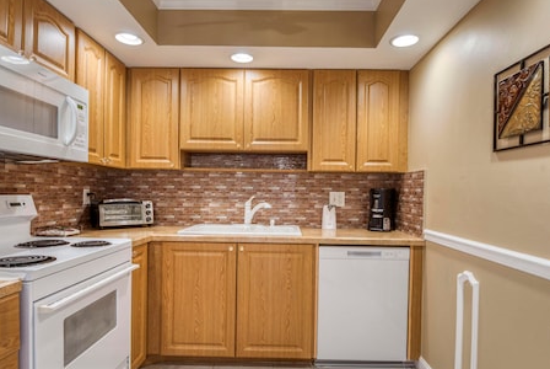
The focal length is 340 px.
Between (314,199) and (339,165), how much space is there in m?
0.40

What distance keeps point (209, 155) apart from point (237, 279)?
109 centimetres

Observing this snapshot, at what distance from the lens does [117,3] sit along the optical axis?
174 centimetres

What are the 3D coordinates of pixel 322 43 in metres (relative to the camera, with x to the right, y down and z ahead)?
(0.30, -0.89, 2.19)

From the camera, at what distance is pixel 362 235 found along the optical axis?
2431 mm

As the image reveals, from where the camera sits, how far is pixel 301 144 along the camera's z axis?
2.59 metres

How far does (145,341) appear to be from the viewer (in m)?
2.26

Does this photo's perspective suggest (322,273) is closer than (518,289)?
No

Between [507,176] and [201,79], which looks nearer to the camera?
[507,176]

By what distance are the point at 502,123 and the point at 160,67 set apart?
226cm

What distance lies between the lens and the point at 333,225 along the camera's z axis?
2725mm

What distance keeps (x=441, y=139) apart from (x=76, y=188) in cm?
247

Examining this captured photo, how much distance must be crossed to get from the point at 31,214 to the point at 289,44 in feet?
5.88

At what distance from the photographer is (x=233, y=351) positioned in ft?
7.48

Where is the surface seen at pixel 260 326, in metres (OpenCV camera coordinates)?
(-0.10, 0.96, 2.29)

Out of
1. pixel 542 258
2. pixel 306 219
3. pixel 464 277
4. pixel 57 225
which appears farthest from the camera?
pixel 306 219

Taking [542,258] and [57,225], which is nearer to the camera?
[542,258]

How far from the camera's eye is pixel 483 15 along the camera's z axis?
1635 mm

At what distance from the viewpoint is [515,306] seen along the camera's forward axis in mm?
1372

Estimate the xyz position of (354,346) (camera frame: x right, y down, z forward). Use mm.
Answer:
(533, 1086, 2281)

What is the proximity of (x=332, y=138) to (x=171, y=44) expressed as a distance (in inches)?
50.9

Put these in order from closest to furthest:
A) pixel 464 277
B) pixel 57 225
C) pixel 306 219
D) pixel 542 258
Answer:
pixel 542 258, pixel 464 277, pixel 57 225, pixel 306 219

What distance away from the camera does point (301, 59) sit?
7.90 ft
